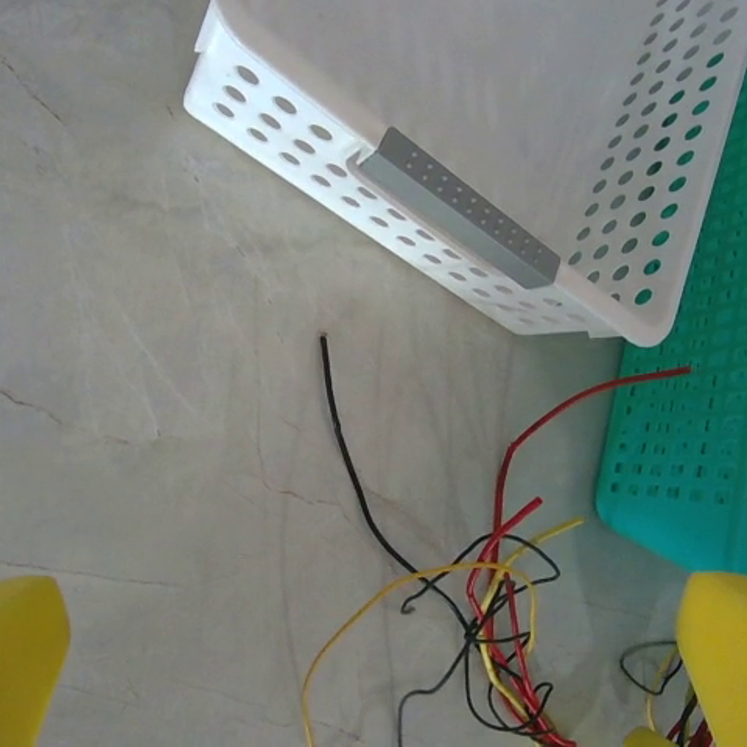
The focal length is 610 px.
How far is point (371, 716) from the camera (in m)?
0.27
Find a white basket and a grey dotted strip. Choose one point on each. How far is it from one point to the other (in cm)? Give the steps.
White basket: at (581, 112), depth ≈ 34.1 cm
Grey dotted strip: at (400, 167), depth ≈ 18.7 cm
Difference across the image ≈ 13.8 cm
Depth difference = 34.1 - 18.7 = 15.4 cm
Distance = sqrt(difference across the image^2 + depth difference^2) = sqrt(13.8^2 + 15.4^2) = 20.7 cm
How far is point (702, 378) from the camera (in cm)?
28.0
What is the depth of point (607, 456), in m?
0.33
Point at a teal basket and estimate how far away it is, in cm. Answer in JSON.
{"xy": [739, 459], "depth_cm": 23.9}
